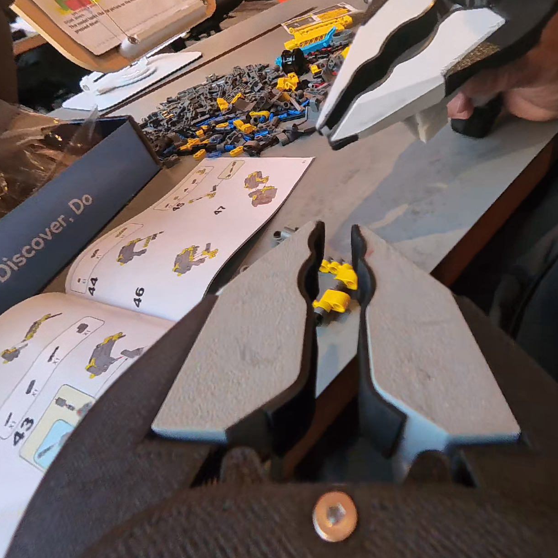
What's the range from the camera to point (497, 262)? About 226mm.
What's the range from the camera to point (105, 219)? About 354mm.
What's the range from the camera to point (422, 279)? About 95mm.
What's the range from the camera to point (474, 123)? About 248mm.
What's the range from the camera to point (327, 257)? About 219mm.
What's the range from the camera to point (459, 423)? About 62mm.
